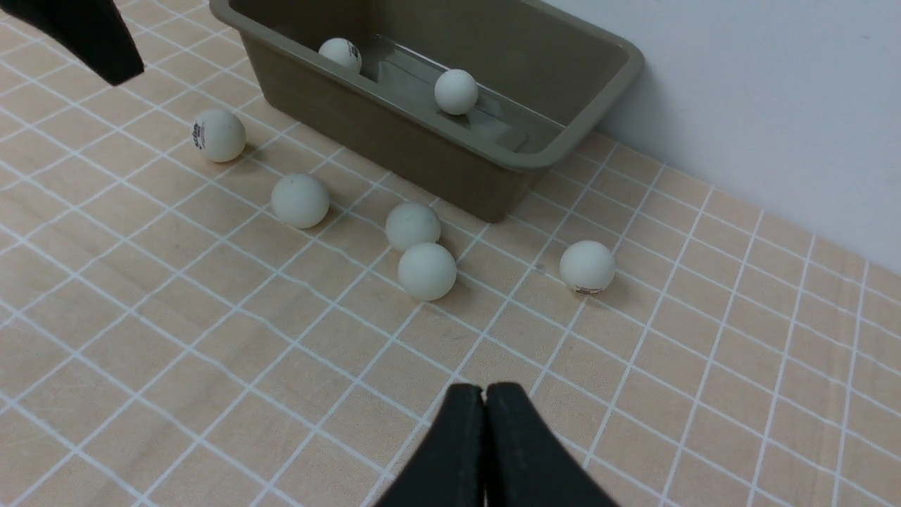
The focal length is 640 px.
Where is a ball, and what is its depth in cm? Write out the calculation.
Pixel: (426, 268)
Edge pixels: (398, 272), (456, 272)
Size in pixels = 456 − 398 = 58 px
Actual size ≈ 3.9 cm
Depth = focal length × actual size ÷ size in pixels = 640 × 3.9 ÷ 58 = 43.0 cm
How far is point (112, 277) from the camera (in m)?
0.414
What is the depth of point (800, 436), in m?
0.424
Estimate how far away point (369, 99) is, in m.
0.466
